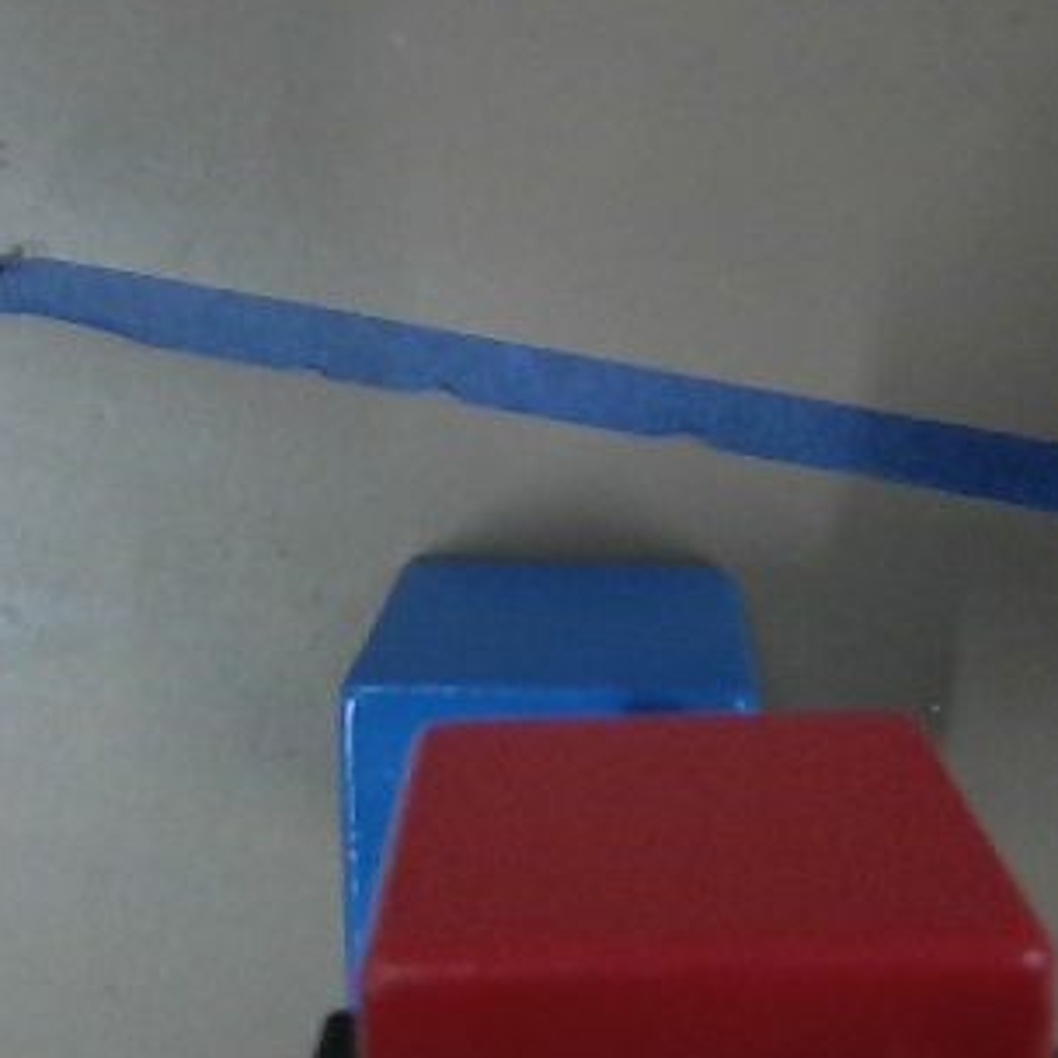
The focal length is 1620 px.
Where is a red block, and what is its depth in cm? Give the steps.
Pixel: (708, 1017)
Edges: (360, 1030), (1049, 1030)
Apparent span = 1049 - 360 = 689 px
True span ≈ 5.3 cm
Distance from the camera = focal length * true span / apparent span = 1620 * 5.3 / 689 = 12.5 cm
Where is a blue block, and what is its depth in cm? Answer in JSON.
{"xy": [475, 635], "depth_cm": 20.7}
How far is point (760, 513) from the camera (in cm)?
23.1
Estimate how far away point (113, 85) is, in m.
0.219
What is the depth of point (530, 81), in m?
0.217
